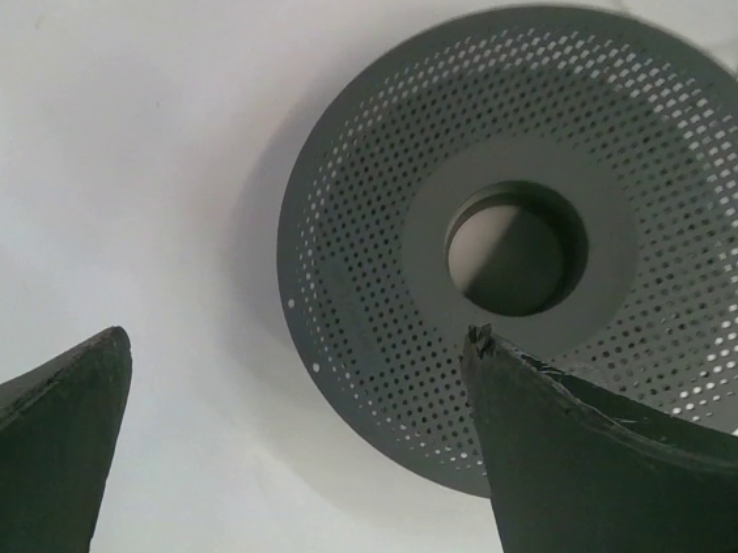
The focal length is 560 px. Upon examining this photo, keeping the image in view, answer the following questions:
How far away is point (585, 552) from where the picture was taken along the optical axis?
9.0 centimetres

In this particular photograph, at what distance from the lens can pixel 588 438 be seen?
0.292 ft

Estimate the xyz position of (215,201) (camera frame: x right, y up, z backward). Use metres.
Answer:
(-0.092, 0.044, -0.324)

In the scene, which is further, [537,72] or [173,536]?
[173,536]

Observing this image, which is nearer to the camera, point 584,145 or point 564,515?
point 564,515

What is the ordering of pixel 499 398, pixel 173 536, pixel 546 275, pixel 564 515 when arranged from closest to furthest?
pixel 564 515 < pixel 499 398 < pixel 546 275 < pixel 173 536

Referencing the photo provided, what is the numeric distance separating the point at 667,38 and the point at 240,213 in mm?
217

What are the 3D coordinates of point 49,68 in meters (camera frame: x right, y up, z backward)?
(-0.213, 0.139, -0.348)

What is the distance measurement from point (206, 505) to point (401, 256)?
0.192 m

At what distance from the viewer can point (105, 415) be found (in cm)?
12.4

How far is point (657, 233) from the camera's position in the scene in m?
0.224

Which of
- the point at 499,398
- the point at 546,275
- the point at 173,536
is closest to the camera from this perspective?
the point at 499,398

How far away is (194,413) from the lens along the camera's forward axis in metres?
0.319

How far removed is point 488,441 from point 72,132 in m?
0.330

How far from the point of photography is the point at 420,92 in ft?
0.789

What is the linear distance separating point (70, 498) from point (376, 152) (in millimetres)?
179

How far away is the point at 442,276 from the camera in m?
0.235

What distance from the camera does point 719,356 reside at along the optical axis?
21.9 cm

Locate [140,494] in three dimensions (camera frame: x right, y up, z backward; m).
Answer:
(-0.137, -0.131, -0.322)

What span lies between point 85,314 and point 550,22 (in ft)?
0.975

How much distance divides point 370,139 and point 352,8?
0.119m

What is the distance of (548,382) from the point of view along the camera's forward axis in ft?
0.351

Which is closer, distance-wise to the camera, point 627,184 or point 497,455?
point 497,455
